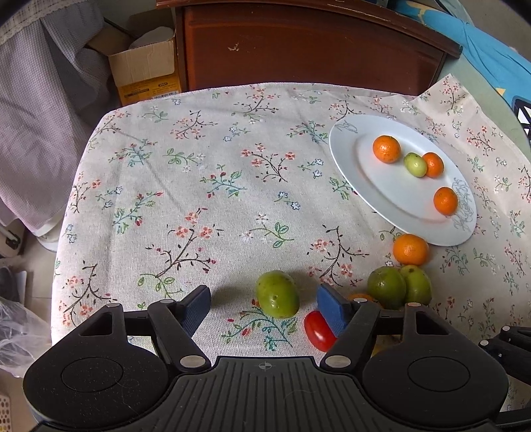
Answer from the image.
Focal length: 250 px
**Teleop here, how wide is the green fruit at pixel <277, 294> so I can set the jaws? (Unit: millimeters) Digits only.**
25

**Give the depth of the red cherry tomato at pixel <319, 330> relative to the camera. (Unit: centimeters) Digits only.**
14.5

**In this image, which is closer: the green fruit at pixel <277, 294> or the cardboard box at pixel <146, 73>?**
green fruit

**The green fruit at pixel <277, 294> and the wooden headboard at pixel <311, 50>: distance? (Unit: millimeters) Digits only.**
325

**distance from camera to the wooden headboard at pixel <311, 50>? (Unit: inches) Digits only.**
11.0

